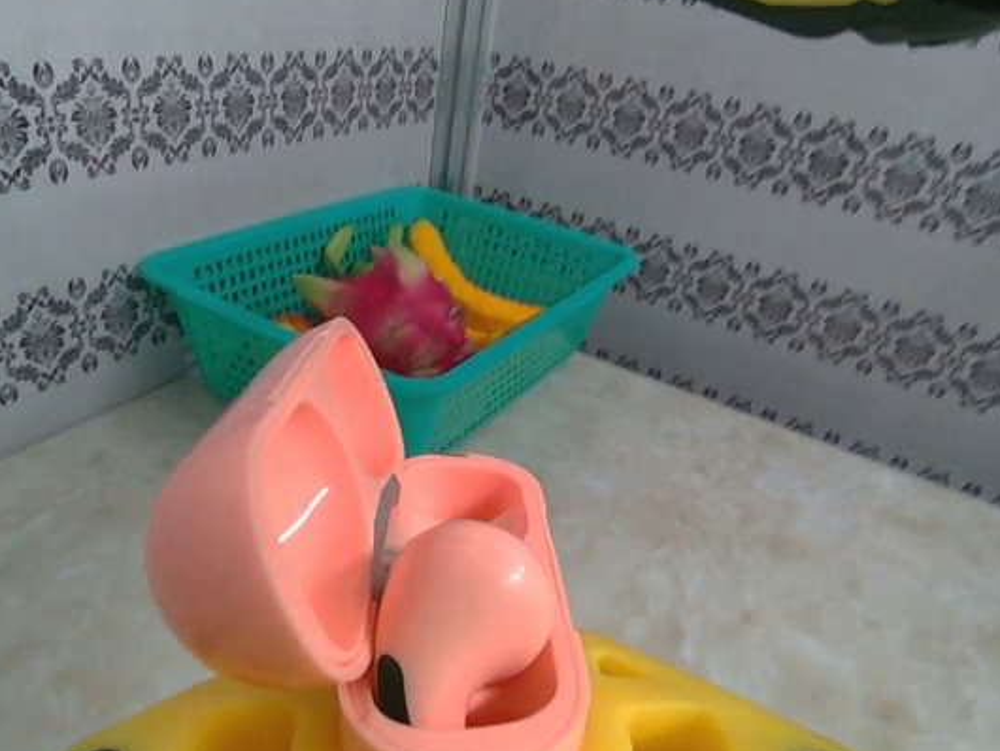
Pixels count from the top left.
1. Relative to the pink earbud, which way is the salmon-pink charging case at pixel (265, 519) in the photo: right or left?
Left
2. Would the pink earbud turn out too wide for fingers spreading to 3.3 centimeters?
No
